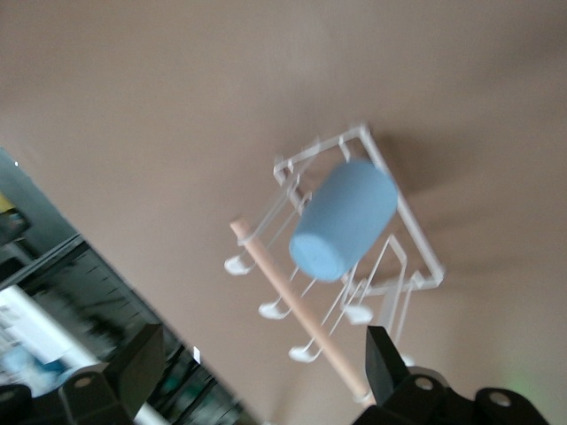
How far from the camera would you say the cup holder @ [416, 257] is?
roughly 44 centimetres
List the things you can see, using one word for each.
Cup, rack, dowel, gripper, table
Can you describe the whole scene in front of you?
A white wire rack with a light wooden bar stands on a smooth brownish surface, and a blue cup is on the rack. Your dark gripper fingers reach in from the bottom of the view. On the left, past the edge of the surface, there is a cluttered background area with dark and white items.
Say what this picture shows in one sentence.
A blue cup sits on a white wire rack with a wooden bar, on a plain brownish surface in front of the dark gripper fingers.
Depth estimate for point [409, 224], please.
roughly 41 centimetres
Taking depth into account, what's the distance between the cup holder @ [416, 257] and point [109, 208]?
roughly 59 centimetres
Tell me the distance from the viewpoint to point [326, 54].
roughly 34 centimetres
